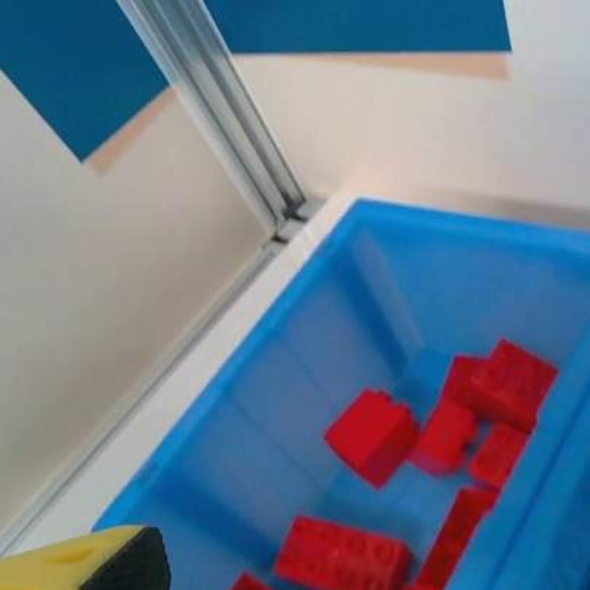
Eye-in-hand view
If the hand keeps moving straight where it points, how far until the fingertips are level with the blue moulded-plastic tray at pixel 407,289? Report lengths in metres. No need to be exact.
About 0.23 metres

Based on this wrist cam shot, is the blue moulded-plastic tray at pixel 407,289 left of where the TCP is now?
No

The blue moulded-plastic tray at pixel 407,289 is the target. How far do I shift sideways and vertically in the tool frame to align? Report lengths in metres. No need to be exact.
Right: 0.02 metres, then down: 0.04 metres

